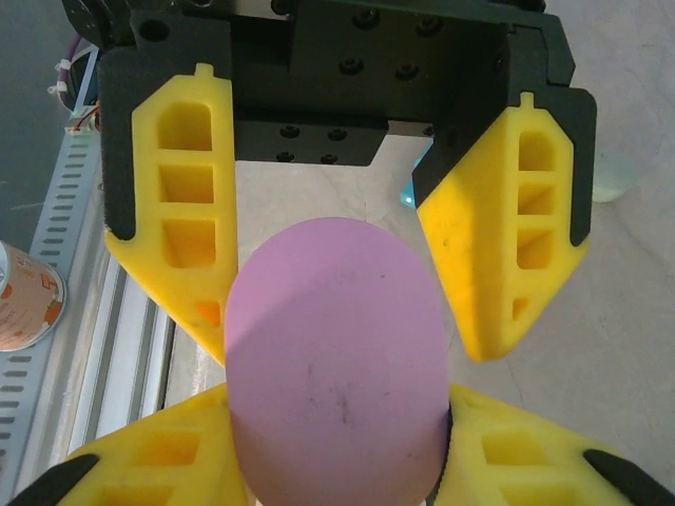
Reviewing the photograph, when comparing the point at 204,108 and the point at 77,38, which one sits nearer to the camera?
the point at 204,108

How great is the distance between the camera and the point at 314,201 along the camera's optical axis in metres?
0.363

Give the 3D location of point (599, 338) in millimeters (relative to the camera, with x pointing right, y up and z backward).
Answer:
(204, -64, -313)

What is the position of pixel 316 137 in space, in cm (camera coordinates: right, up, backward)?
(-0.5, 3.8, -13.6)

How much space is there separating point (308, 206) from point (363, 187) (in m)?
0.051

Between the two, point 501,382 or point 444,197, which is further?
point 501,382

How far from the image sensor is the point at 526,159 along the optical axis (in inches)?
4.14

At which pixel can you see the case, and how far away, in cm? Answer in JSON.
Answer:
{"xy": [332, 348], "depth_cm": 7.3}

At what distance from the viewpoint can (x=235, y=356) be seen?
0.242ft

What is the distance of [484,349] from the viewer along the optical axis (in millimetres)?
104

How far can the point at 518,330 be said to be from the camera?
0.099 metres

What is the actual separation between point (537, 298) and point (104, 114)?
10.3cm

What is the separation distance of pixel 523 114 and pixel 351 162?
2.63 inches

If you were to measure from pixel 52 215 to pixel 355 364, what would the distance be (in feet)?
1.272

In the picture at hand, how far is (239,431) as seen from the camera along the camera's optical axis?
0.237ft

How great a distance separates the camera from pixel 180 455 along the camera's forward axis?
0.232ft

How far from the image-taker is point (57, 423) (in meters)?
0.299

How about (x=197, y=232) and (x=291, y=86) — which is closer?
(x=197, y=232)
